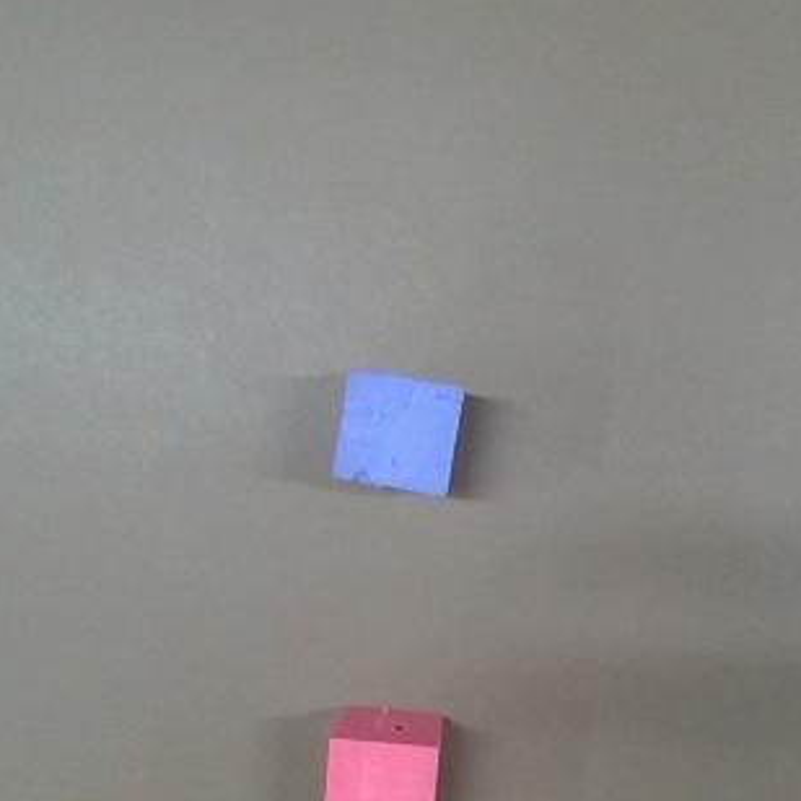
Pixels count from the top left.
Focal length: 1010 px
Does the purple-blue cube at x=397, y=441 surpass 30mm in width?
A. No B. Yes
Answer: B
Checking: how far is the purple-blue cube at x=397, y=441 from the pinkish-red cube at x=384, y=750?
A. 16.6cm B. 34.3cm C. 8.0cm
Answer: A
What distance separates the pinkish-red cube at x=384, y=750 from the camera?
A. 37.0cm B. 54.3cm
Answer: B
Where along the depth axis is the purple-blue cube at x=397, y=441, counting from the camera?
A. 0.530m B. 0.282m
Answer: A
